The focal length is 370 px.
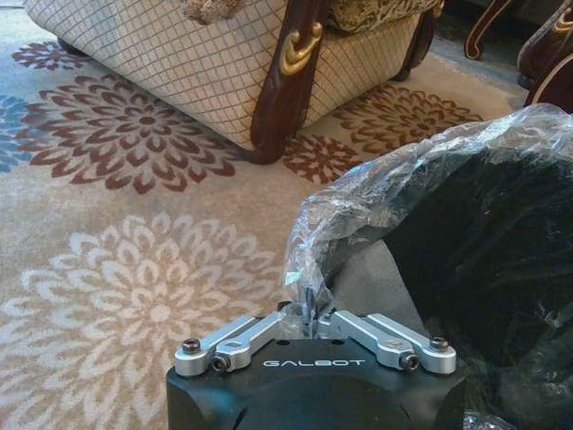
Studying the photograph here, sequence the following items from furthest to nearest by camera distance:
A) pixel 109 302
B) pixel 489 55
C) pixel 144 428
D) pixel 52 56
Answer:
pixel 489 55
pixel 52 56
pixel 109 302
pixel 144 428

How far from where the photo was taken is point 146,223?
0.712m

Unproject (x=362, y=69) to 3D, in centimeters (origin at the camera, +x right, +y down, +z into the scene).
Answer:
(21.8, -41.6, 107.0)

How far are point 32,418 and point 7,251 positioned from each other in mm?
292

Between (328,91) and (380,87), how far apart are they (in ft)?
1.616

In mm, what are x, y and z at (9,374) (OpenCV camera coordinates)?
(-366, 210, 482)

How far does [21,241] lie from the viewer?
0.633m

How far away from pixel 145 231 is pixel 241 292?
0.222m

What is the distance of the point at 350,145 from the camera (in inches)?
41.17

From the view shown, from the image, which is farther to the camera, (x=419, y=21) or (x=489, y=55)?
(x=489, y=55)

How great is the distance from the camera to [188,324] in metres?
0.577

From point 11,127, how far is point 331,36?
2.505ft

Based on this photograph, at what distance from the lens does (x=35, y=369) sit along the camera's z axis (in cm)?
49.2

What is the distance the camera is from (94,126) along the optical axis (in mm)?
911

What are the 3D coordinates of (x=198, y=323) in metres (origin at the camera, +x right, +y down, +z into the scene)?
(-0.137, 0.171, 0.581)

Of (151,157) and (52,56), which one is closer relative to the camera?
(151,157)

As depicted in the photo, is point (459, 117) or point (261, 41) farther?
point (459, 117)

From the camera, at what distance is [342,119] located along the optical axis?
1144 mm

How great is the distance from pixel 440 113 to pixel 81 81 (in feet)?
3.748

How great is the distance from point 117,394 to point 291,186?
1.785 feet

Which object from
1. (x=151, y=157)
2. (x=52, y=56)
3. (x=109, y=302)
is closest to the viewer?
(x=109, y=302)

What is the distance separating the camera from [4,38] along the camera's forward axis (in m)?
1.175

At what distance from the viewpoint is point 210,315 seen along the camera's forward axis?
1.949 feet
